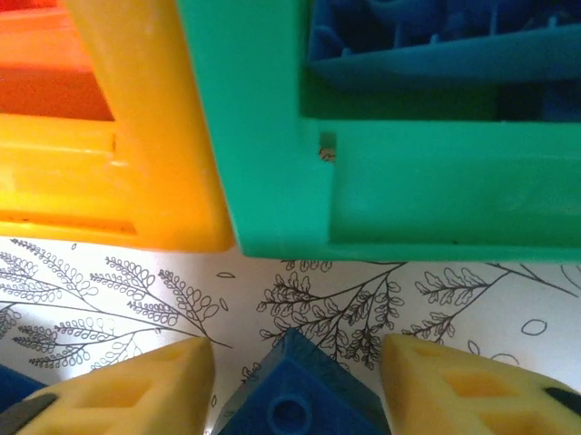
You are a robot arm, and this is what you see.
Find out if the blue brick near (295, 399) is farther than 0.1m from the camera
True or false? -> false
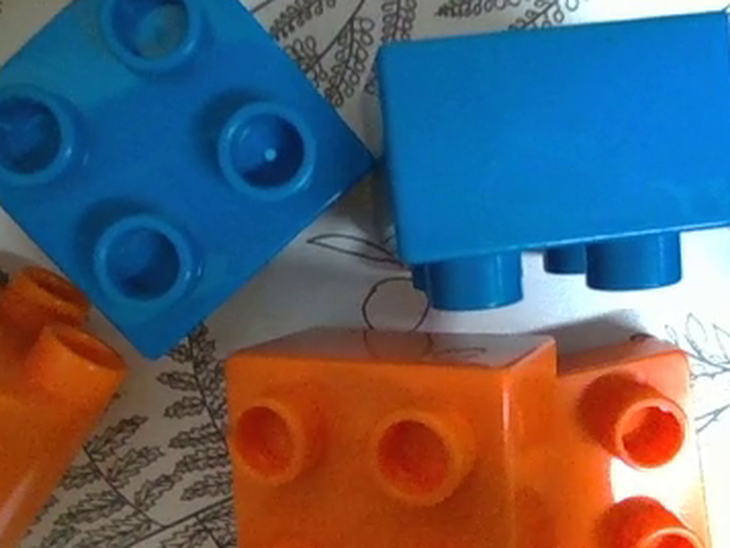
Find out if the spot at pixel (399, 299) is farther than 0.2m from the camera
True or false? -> false
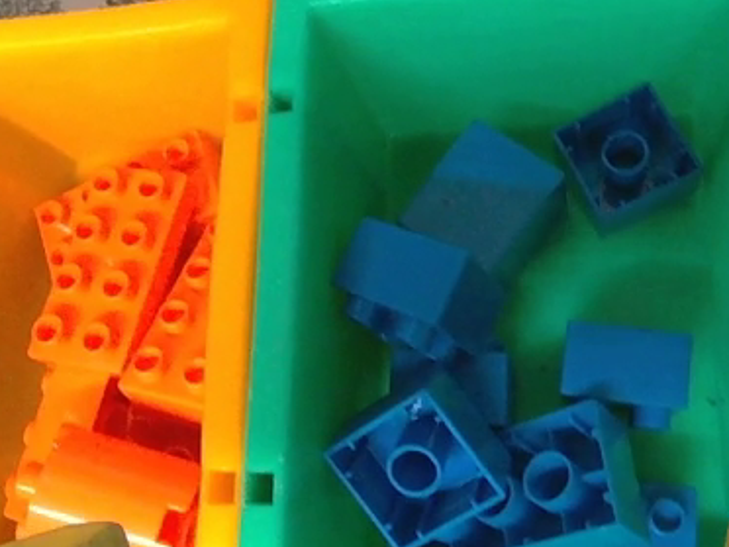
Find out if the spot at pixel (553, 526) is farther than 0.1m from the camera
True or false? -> true
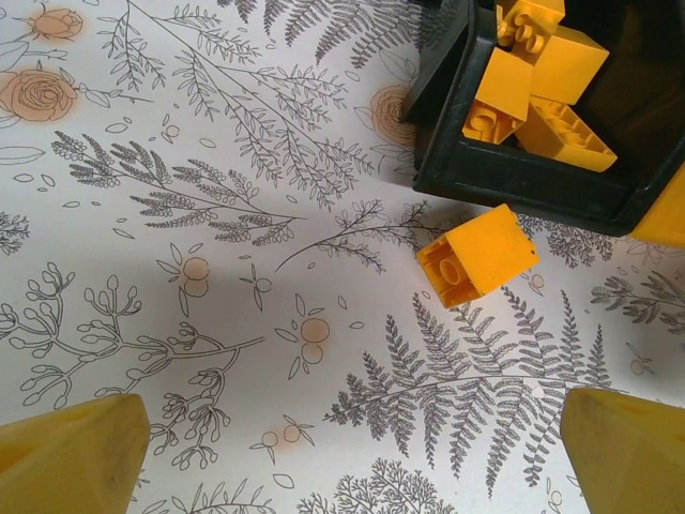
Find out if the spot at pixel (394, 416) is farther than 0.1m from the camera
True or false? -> true
